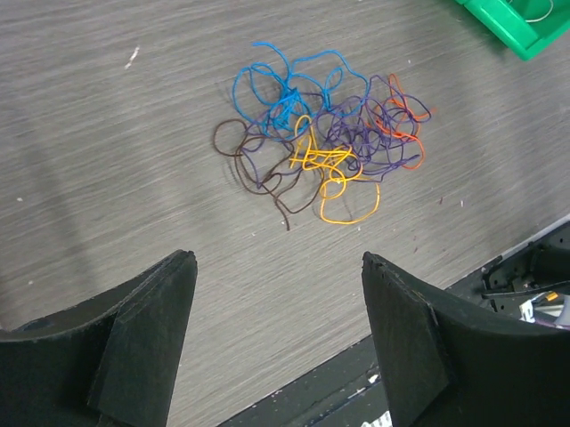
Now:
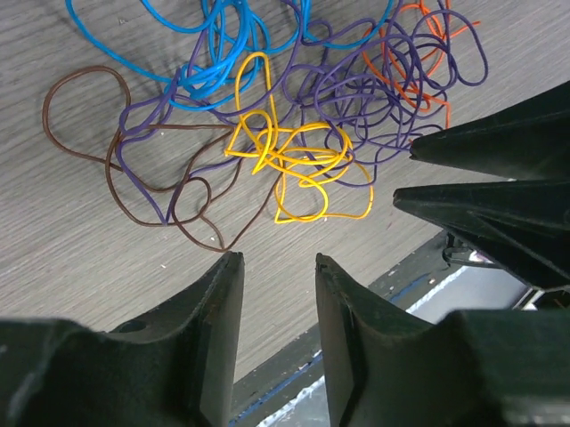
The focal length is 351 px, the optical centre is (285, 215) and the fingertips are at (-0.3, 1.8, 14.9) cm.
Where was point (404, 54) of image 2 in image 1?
[381, 114]
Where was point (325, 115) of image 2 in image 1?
[342, 142]
